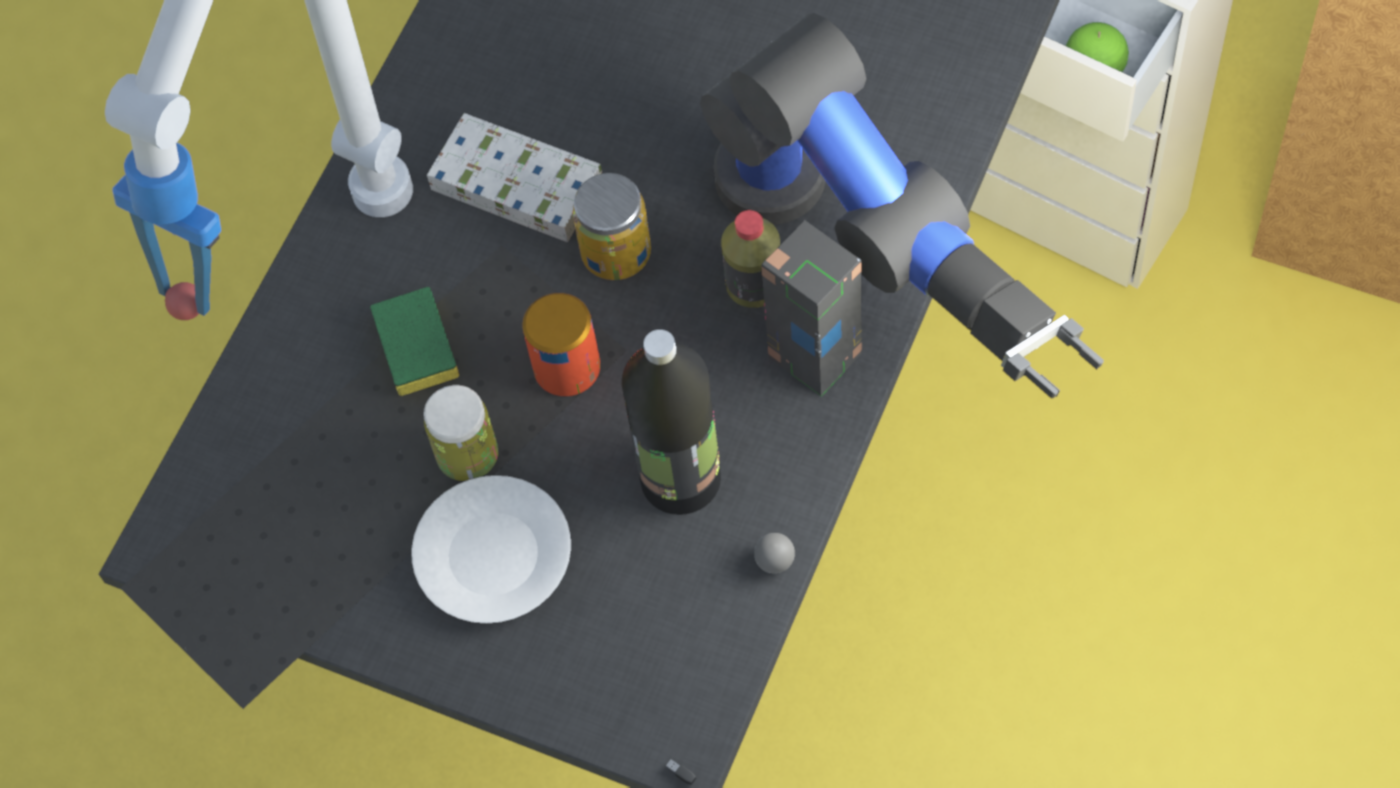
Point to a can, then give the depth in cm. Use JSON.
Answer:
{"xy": [561, 344], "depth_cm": 270.5}

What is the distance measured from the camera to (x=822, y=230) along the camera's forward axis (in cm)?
287.7

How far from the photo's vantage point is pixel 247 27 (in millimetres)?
4083

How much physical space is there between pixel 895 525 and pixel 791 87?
114.9 centimetres

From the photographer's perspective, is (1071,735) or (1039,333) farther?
(1071,735)

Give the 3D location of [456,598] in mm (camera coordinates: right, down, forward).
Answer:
(-258, 217, 2686)

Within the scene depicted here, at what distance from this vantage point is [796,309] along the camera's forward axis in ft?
8.678

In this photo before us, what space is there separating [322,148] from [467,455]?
1389 mm

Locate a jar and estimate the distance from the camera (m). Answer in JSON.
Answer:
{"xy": [611, 226], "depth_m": 2.765}

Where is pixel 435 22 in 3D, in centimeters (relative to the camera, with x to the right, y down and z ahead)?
(-31.7, -44.6, 303.9)

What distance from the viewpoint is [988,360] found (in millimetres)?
3731

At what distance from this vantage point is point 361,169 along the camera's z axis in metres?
2.855

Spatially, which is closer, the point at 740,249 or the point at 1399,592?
the point at 740,249

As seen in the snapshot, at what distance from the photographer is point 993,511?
142.55 inches

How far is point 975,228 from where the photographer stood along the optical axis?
3833 mm

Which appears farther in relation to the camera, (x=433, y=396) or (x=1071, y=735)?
(x=1071, y=735)

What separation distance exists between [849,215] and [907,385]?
3.596 ft

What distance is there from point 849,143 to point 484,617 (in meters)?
0.627

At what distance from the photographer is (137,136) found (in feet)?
7.774
